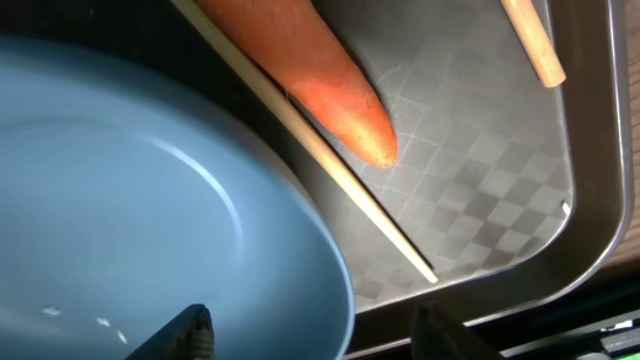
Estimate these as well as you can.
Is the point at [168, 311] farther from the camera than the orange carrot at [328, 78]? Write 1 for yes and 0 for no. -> 1
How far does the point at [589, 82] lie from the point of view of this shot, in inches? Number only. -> 5.6
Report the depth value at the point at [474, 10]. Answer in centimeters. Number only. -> 13.3
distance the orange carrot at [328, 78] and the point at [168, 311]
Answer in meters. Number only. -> 0.133
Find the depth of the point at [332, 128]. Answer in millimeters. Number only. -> 147
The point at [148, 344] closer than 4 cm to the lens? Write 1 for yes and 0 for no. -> 0
